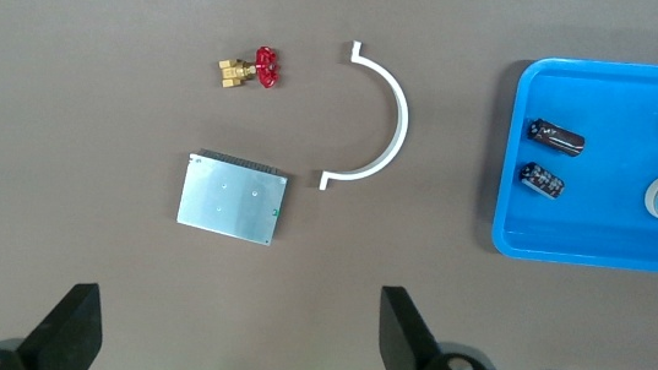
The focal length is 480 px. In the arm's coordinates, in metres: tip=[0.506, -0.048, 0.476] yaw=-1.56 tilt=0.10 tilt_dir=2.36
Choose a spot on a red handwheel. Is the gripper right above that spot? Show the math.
Red handwheel: pixel (267, 66)
Where the gripper would land: (286, 123)
Gap right in the picture ≈ -0.020 m
Gap up in the picture ≈ 0.076 m
Picture right, in the arm's axes = (cos(yaw), sin(yaw)) = (cos(-1.56), sin(-1.56)) = (0.011, -1.000)
Picture up, in the arm's axes = (-sin(yaw), cos(yaw)) = (1.000, 0.011)
Move = gap right × picture right + gap up × picture up = -0.020 × (0.011, -1.000) + 0.076 × (1.000, 0.011) = (0.076, 0.021) m
New position = tip + move = (0.506, -0.048) + (0.076, 0.021) = (0.582, -0.027) m
Length of the move = √(0.076² + 0.021²) = 0.079 m
Lined up (within 0.02 m)? 0.079 ≥ 0.02, so no
